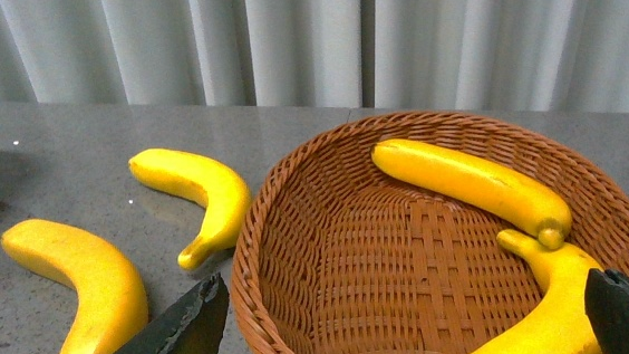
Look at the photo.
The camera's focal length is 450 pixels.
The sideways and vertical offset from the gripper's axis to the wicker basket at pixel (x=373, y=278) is 3mm to the right and 150mm down.
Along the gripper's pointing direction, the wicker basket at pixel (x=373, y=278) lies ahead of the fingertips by 167mm.
